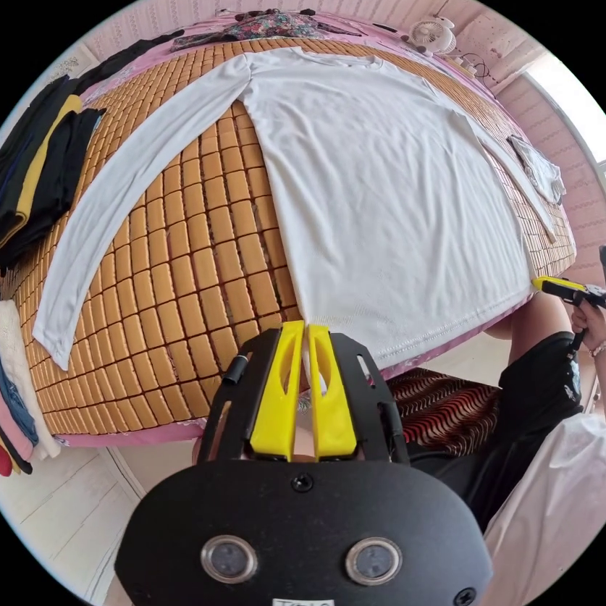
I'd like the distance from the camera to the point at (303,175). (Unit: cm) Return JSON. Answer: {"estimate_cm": 22.9}
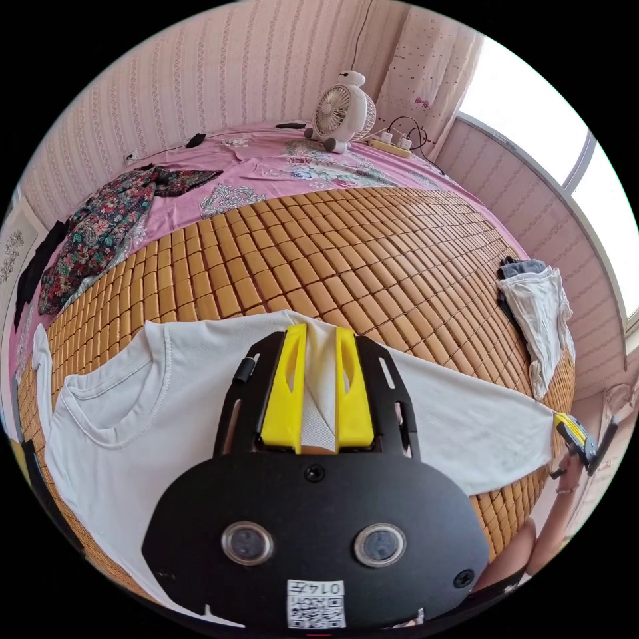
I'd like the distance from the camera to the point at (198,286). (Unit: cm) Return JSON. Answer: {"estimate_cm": 21.8}
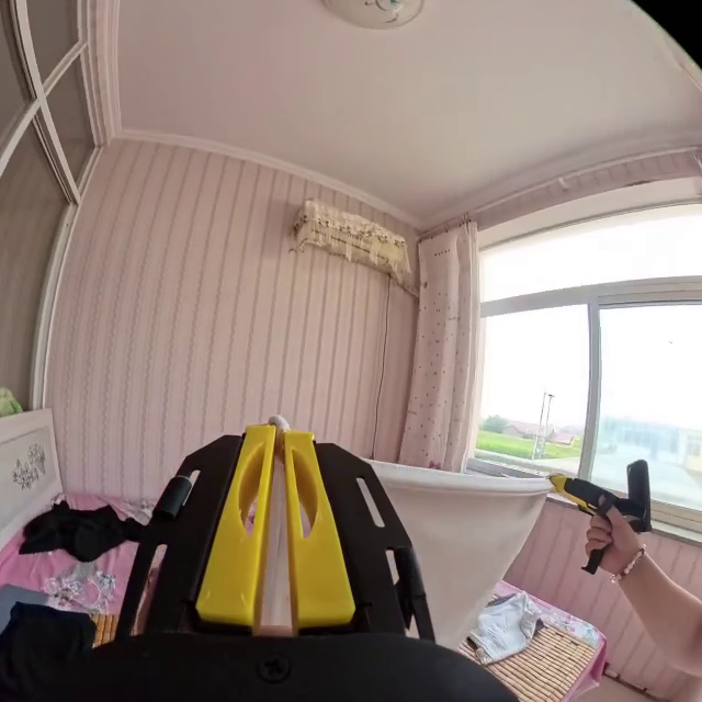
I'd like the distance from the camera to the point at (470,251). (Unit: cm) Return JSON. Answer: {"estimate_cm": 269.5}
